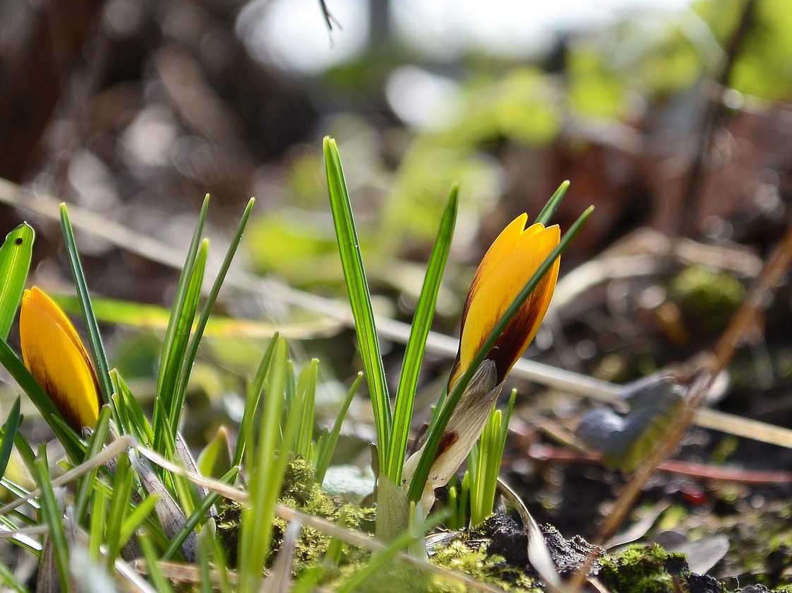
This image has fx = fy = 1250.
- Tell me how wide the green leaf at column 359, row 300 is. Use metres. Tell me briefly.
- Looks like 0.003 m.
- Report the longest visible dimension of the green leaf at column 359, row 300. Use metres. Tell me briefly.
- Looks like 0.057 m.
